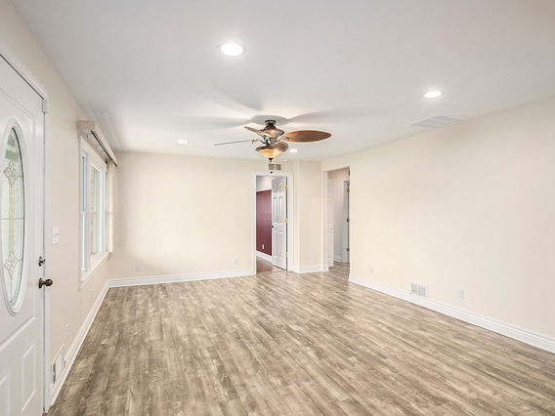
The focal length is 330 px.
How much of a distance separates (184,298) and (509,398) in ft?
13.8

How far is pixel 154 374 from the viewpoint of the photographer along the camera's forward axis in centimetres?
275

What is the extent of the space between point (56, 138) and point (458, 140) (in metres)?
4.37

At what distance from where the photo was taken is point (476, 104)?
3.33m

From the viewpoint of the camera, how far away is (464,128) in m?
4.08

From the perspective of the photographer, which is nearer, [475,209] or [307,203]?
[475,209]

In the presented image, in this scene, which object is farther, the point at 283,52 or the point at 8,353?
the point at 283,52

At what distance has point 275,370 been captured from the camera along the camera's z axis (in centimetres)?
281

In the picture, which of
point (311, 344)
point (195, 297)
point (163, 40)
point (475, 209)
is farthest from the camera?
point (195, 297)

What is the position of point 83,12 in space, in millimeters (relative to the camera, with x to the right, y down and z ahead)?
(-1082, -1093, 1826)

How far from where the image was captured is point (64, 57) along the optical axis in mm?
2370

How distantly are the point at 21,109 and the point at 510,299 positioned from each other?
464 cm

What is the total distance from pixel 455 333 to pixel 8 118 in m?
4.34

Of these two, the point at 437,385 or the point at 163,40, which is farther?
the point at 437,385

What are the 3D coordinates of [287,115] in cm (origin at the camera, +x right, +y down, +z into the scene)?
(12, -107, 377)

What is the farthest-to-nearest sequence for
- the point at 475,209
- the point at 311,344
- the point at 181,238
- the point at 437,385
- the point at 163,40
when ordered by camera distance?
the point at 181,238 > the point at 475,209 > the point at 311,344 > the point at 437,385 > the point at 163,40

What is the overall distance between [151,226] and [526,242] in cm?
571

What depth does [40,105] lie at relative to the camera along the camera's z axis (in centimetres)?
216

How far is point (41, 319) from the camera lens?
2.15 meters

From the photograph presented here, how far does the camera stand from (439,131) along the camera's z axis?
442cm

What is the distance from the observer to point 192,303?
16.0 ft

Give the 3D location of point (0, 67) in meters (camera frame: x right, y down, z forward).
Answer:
(-1.33, -0.67, 1.58)

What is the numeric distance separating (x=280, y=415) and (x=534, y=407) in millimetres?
1779
